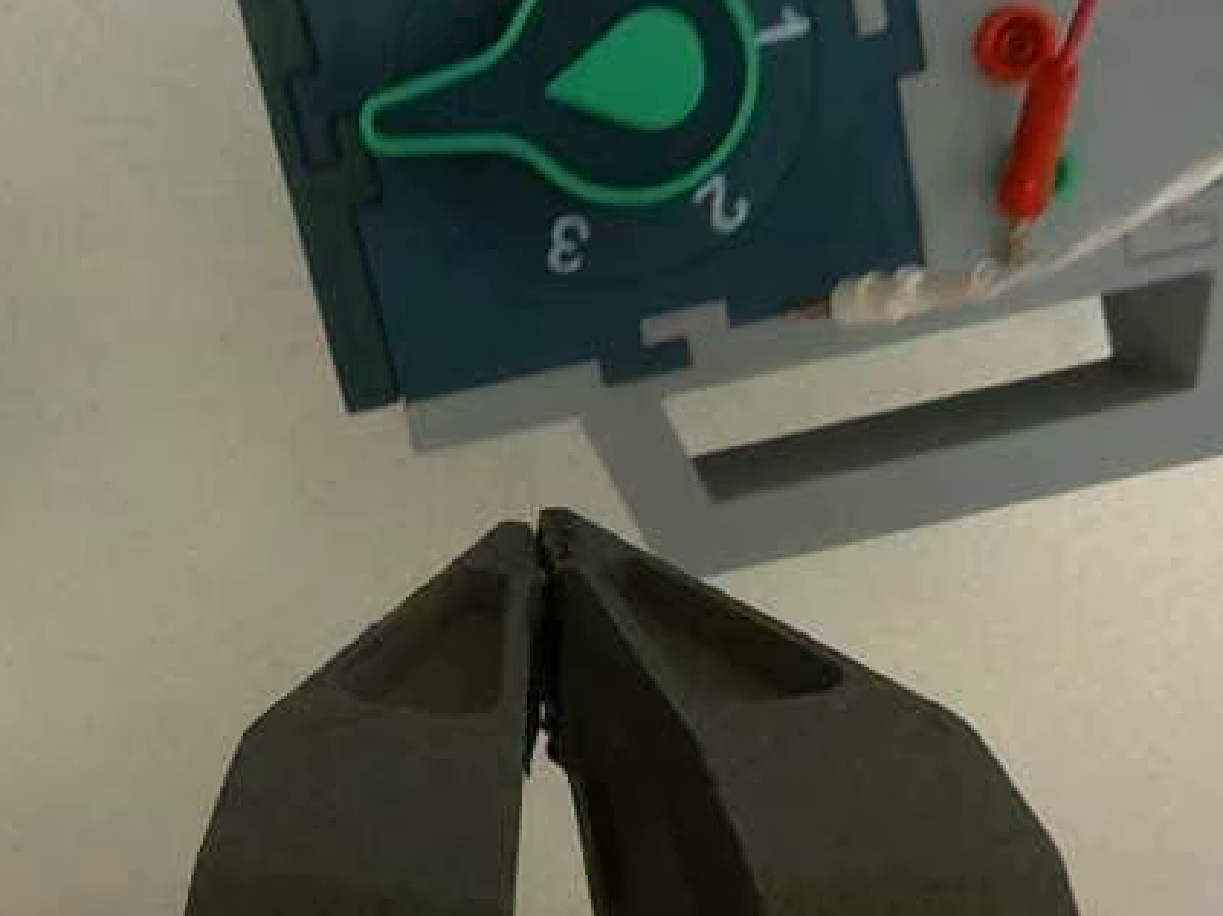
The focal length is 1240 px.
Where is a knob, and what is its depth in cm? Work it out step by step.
Pixel: (610, 82)
Opposite edges: (513, 11), (652, 204)
Span in pixels = sqrt((652 - 513)**2 + (204 - 11)**2) = 238 px
Physical span ~ 3.8 cm
Depth = focal length * physical span / span in pixels = 1240 * 3.8 / 238 = 19.8 cm
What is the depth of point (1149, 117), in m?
0.22
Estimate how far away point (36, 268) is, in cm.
30.9
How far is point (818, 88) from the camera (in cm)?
21.7
